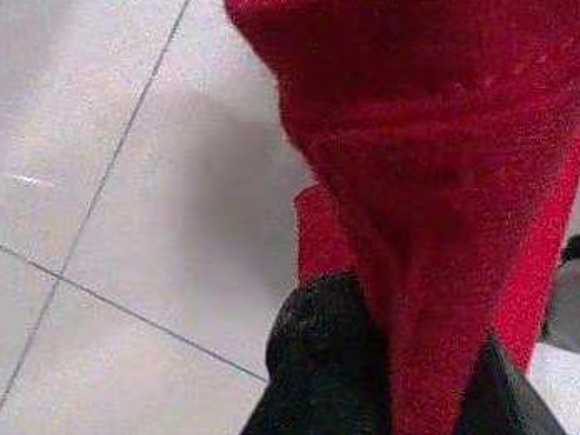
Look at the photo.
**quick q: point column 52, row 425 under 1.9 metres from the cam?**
Yes.

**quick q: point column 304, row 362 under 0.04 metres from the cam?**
No.

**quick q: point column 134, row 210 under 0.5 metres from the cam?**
No.

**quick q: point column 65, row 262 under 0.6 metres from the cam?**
No.

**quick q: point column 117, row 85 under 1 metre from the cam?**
Yes.

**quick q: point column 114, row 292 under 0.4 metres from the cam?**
No.

